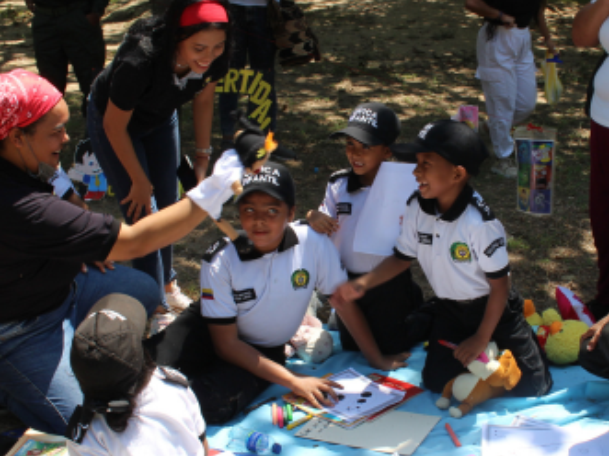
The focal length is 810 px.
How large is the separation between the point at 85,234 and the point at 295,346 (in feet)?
4.72

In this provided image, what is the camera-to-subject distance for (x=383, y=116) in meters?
3.81

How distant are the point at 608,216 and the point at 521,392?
104cm

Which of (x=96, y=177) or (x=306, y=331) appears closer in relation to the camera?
(x=306, y=331)

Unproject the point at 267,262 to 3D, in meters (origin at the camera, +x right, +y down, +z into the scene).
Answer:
(-0.15, 0.15, 3.57)

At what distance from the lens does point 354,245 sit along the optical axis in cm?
382

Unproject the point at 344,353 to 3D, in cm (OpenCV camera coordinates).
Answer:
(20, 62, 401)

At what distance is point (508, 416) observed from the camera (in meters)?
3.32

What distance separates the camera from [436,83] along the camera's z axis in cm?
866

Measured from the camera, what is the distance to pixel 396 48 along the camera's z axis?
33.9 feet

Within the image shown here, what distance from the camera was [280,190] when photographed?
11.2 feet

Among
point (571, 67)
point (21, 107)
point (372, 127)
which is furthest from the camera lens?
point (571, 67)

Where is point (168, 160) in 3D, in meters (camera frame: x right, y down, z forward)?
(-0.70, -0.35, 4.34)

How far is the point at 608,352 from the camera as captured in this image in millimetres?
3168

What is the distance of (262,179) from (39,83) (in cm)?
89

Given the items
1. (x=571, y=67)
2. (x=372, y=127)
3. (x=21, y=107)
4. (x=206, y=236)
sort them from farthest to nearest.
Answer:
(x=571, y=67) > (x=206, y=236) > (x=372, y=127) > (x=21, y=107)

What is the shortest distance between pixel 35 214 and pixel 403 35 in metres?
8.86

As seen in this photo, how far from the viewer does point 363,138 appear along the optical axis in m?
3.70

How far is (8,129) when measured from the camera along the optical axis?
289 centimetres

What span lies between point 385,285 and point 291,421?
79 centimetres

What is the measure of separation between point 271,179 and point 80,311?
97 centimetres

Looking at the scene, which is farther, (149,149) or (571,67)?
(571,67)
